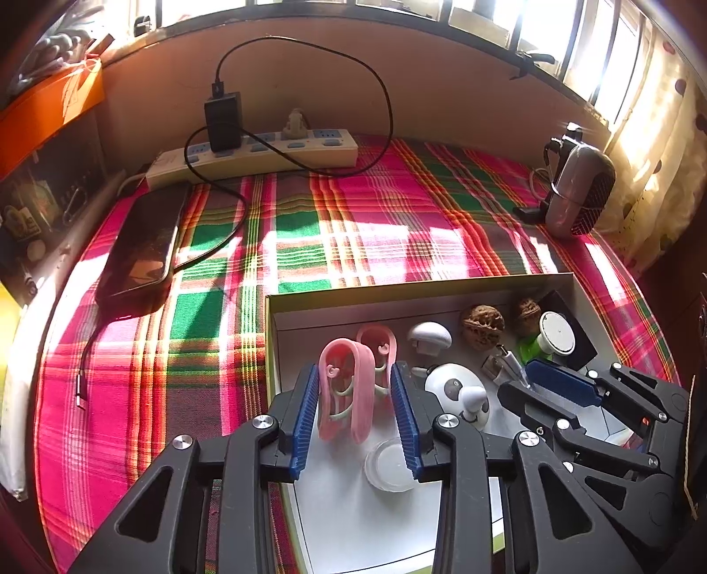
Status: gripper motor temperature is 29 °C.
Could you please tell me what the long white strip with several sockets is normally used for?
Supplying power to plugged-in devices
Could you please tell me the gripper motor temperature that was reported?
29 °C
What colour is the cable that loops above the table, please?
Black
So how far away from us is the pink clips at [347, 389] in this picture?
0.127 m
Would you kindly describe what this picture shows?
Black gripper jaws with blue pads reach over an open box of small items, including pink clips and walnuts, on a colourful plaid tablecloth near a sunlit window.
